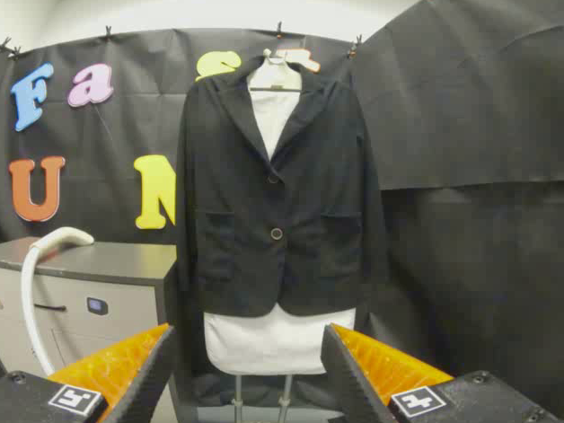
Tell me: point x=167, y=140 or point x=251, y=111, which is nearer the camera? Point x=251, y=111.
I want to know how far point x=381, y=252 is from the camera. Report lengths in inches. ~23 inches.
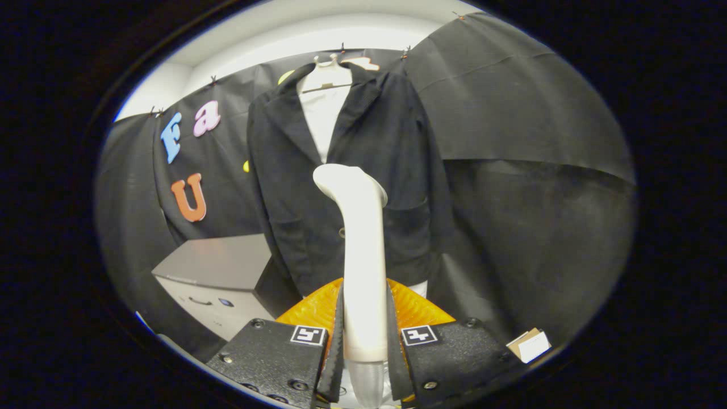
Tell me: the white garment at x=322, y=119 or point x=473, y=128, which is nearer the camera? The white garment at x=322, y=119.
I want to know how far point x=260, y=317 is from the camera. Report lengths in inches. ~13 inches.
